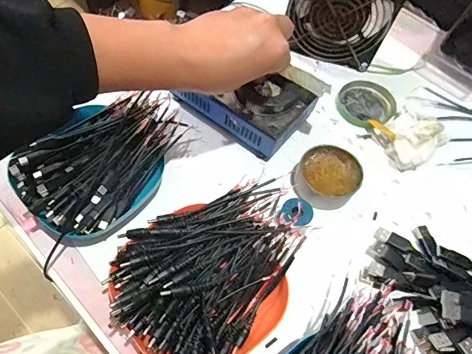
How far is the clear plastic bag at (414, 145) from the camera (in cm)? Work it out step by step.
Edge pixels: (389, 162), (441, 123)
Actual size ~ 7.2 cm
Size in pixels = sqrt((441 - 389)**2 + (162 - 123)**2) = 65 px
Focal length ~ 380 px
Depth = focal length * actual size / size in pixels = 380 * 7.2 / 65 = 42.1 cm
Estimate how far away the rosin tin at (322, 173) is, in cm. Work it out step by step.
Edge pixels: (347, 151), (308, 203)
Actual size ~ 6.9 cm
Size in pixels = sqrt((347 - 308)**2 + (203 - 151)**2) = 65 px
Depth = focal length * actual size / size in pixels = 380 * 6.9 / 65 = 40.3 cm
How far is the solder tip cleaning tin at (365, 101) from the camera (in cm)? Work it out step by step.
Edge pixels: (335, 104), (396, 104)
Actual size ~ 7.4 cm
Size in pixels = 396 - 335 = 61 px
Depth = focal length * actual size / size in pixels = 380 * 7.4 / 61 = 46.1 cm
